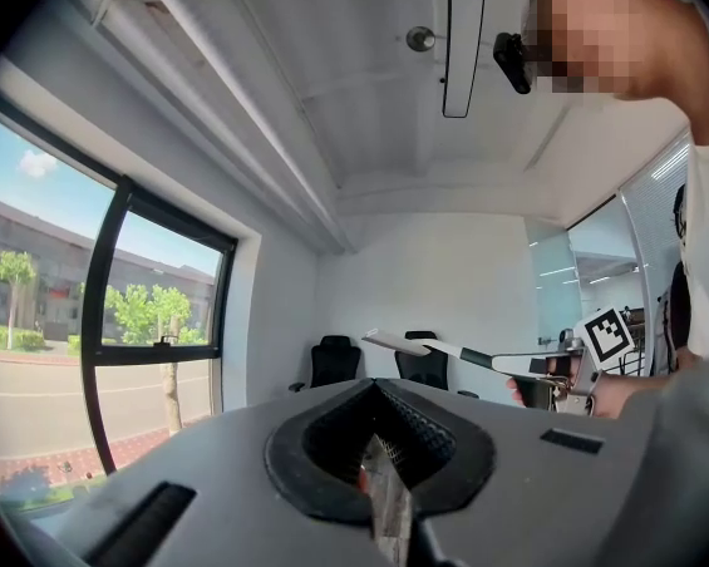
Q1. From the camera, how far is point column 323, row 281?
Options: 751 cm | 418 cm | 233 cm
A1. 233 cm

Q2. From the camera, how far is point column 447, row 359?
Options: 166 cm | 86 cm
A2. 166 cm

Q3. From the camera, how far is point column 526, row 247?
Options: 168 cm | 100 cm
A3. 168 cm

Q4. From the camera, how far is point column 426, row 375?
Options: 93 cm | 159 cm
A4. 159 cm

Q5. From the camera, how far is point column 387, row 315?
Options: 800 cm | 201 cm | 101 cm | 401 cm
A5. 201 cm

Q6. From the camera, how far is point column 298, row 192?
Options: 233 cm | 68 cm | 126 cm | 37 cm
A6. 126 cm

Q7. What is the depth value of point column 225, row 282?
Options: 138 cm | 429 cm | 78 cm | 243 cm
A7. 138 cm

